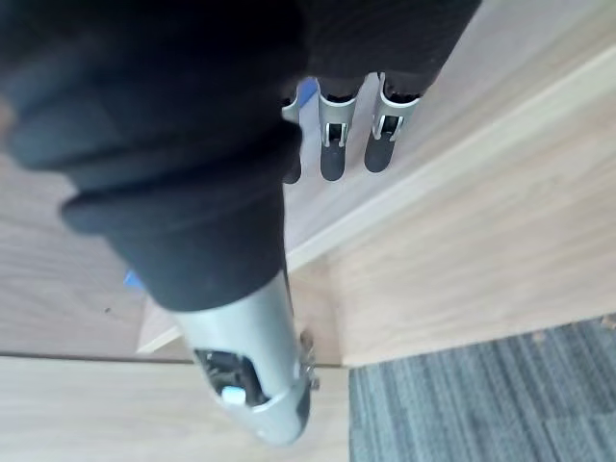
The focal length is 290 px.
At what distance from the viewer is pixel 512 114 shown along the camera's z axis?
101mm

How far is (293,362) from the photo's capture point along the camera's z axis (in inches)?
3.62

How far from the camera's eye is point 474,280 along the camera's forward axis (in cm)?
45.3

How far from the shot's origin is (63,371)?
336 millimetres

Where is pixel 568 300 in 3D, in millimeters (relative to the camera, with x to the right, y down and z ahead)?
(358, 78, 385)

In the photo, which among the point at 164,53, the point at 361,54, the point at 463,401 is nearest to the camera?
the point at 164,53

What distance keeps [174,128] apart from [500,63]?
124 mm

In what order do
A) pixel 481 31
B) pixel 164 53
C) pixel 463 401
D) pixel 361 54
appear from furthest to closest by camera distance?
pixel 463 401 → pixel 481 31 → pixel 361 54 → pixel 164 53

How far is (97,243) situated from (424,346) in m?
0.56

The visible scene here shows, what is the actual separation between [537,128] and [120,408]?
1.546ft

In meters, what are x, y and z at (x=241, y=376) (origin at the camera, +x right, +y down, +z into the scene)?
(-0.018, 0.040, 0.087)

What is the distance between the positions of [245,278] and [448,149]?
10.0cm

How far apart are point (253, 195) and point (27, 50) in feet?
0.12

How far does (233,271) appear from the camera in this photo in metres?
0.06

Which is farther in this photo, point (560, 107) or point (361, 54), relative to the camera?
point (560, 107)

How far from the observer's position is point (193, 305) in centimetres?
6.6

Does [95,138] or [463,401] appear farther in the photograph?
[463,401]

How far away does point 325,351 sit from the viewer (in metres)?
0.61

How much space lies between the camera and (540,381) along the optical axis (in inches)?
16.35

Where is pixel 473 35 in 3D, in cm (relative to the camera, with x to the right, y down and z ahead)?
(7.2, -8.6, 12.0)

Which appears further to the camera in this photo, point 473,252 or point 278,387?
point 473,252

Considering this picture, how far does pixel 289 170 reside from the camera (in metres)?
0.06

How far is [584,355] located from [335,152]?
48.2 cm
